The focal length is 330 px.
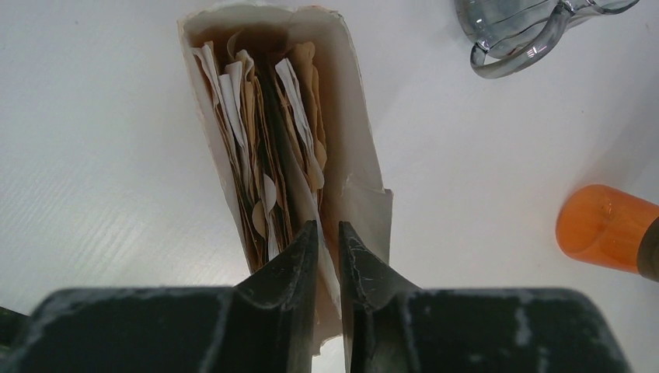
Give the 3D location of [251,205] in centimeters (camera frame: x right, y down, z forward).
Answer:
(-3.4, 0.8, 14.1)

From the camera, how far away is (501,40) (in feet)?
0.816

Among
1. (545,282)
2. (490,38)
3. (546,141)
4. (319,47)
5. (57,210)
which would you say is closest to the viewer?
(319,47)

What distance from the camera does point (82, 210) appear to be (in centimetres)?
21.8

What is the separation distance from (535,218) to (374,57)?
0.251 metres

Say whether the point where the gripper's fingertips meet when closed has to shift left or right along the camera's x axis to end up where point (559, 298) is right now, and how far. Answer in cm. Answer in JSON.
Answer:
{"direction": "right", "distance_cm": 2.5}

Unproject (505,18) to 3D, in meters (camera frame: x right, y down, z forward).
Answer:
(0.124, -0.121, 0.236)

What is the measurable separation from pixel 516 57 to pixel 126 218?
283 mm

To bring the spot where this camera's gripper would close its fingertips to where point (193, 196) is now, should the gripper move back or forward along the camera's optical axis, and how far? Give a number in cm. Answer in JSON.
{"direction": "forward", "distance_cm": 9.0}

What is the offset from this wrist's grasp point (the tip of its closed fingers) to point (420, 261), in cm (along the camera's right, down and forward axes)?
(8.8, 5.3, 17.1)

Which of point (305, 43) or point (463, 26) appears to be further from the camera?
point (463, 26)

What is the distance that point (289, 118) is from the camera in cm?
13.0

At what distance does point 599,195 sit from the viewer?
0.352 m

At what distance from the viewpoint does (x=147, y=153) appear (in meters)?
0.223

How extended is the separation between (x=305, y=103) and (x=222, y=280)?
0.181 meters

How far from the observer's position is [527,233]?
0.359m

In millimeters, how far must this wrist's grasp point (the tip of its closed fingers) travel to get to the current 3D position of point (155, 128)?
148

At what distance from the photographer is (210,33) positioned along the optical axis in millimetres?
115

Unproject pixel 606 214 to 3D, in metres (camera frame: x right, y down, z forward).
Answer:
(0.278, 0.027, 0.334)

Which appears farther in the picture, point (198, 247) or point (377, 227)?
point (198, 247)

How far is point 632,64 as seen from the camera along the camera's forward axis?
0.355 metres

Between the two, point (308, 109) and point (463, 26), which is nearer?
point (308, 109)

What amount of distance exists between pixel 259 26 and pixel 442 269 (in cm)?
28.7

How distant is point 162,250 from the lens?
0.241 meters

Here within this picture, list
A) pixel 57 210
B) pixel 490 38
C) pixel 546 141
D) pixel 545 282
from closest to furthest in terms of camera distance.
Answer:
pixel 57 210, pixel 490 38, pixel 546 141, pixel 545 282

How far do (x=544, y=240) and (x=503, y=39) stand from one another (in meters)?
0.237

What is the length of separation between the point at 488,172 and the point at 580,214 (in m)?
0.124
